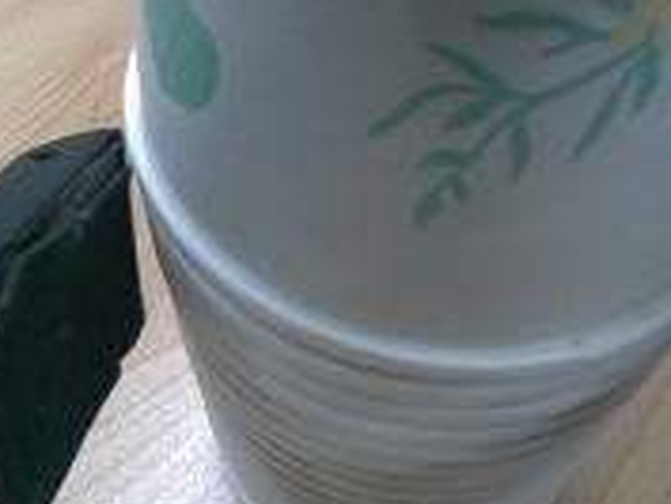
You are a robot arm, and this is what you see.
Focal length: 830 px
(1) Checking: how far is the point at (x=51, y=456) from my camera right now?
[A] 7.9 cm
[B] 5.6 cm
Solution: A
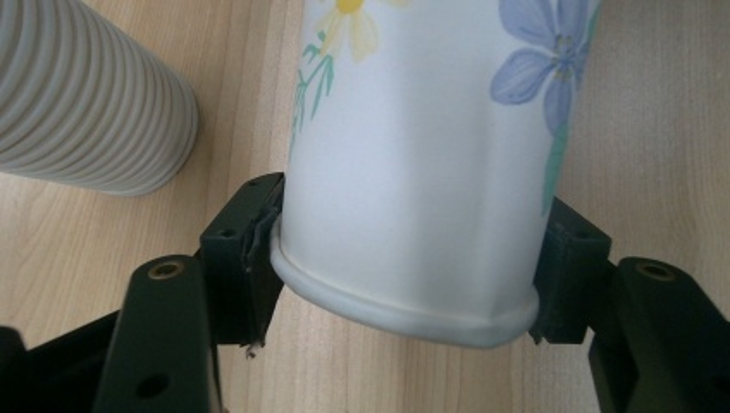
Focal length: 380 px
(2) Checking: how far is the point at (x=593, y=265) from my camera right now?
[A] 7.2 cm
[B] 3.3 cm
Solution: A
